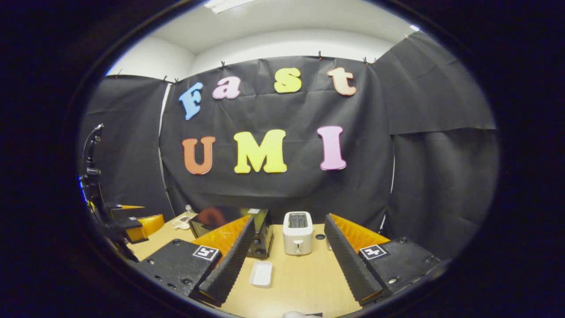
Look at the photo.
[request] distance the surface at (x=175, y=164) and the surface at (x=205, y=169)
[cm] Format: JSON
[reply] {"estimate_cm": 33}
[request] Which has the larger depth value, the surface at (x=382, y=188) or the surface at (x=194, y=126)? Format: JSON
[reply] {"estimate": "surface at (x=194, y=126)"}
[request] Give me the range from the camera to the surface at (x=205, y=169). [cm] Format: JSON
[reply] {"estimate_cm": 92}
[request] What depth would a depth sensor at the camera report for the surface at (x=224, y=181)? [cm] Format: JSON
[reply] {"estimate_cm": 91}
[request] How far is the surface at (x=308, y=103) from where the picture was taken? [cm] Format: JSON
[reply] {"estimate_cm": 84}
[request] what's the real distance the surface at (x=308, y=103) to the surface at (x=224, y=181)
[cm] Format: JSON
[reply] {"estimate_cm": 81}
[request] More than 30 cm between the camera and the surface at (x=326, y=179)? Format: JSON
[reply] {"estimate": true}
[request] The surface at (x=175, y=164) closer than 38 cm to the lens? Format: JSON
[reply] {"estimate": false}
